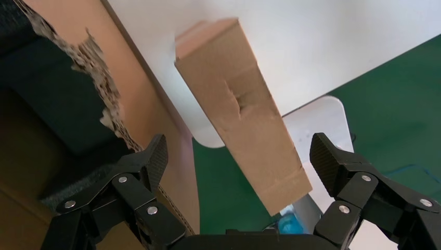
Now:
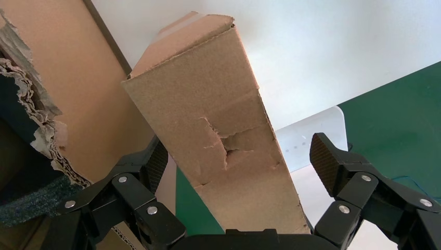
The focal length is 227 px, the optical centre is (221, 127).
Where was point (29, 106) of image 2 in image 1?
[103, 90]
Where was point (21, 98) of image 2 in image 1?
[98, 85]
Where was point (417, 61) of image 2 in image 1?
[397, 46]
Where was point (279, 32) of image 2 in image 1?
[273, 31]
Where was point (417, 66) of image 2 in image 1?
[398, 50]
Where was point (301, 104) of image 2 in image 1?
[298, 92]
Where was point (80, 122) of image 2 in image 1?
[128, 106]
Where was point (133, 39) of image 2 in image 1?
[153, 47]
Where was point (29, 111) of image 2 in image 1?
[104, 94]
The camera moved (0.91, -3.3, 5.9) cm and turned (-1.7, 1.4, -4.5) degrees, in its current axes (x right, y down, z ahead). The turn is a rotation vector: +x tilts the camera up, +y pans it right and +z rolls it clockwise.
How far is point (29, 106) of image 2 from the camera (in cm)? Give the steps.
In image 1: (103, 90)
Lens distortion: small
Without the rotation = (103, 90) rotated by (1.7, -1.4, 4.5) degrees = (99, 73)
Shift in x = 99 - 29 = 70 px
Pixels from centre = 99 - 221 = -122 px
Depth = (focal length × move right - pixels from centre × move ahead) / shift = (227 × 0.91 - (-122) × 5.9) / 70 = (206.57 - (-719.8)) / 70 = 926.37 / 70 = 13.2 cm
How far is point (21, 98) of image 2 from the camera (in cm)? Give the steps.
In image 1: (98, 85)
Lens distortion: small
Without the rotation = (98, 85) rotated by (1.7, -1.4, 4.5) degrees = (94, 67)
Shift in x = 94 - 21 = 73 px
Pixels from centre = 94 - 221 = -127 px
Depth = (focal length × move right - pixels from centre × move ahead) / shift = (227 × 0.91 - (-127) × 5.9) / 73 = (206.57 - (-749.3)) / 73 = 955.87 / 73 = 13.1 cm
